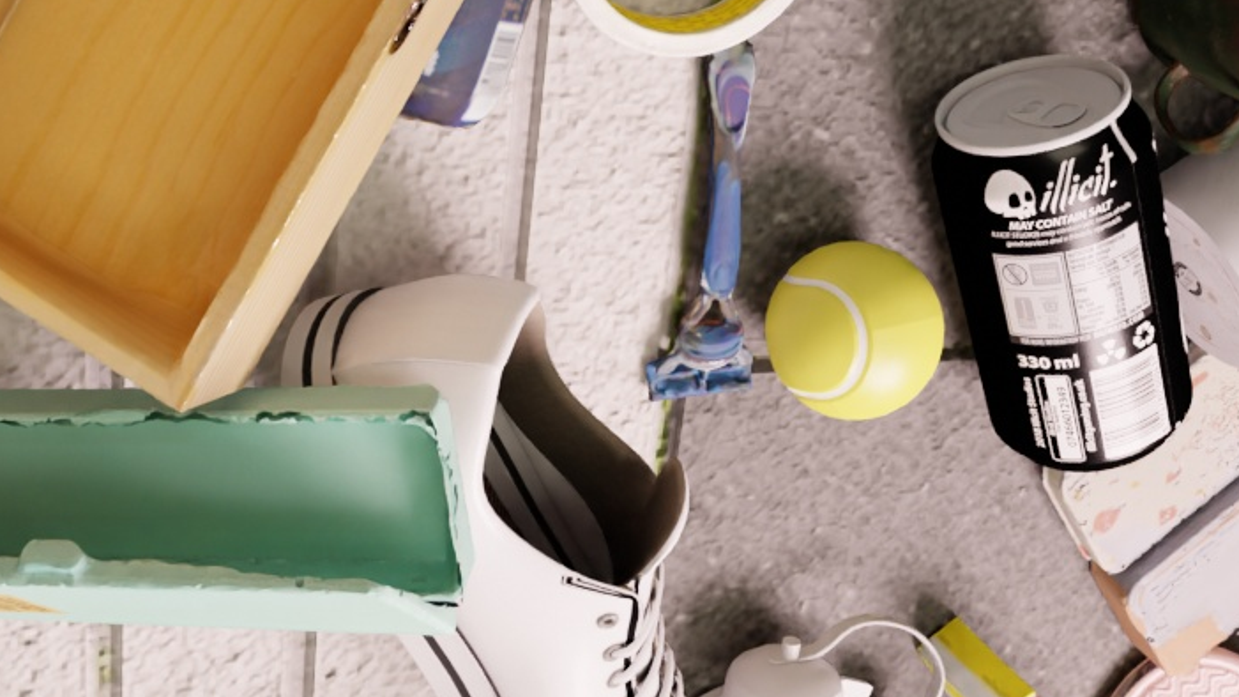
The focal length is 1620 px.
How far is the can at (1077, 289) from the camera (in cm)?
61.4
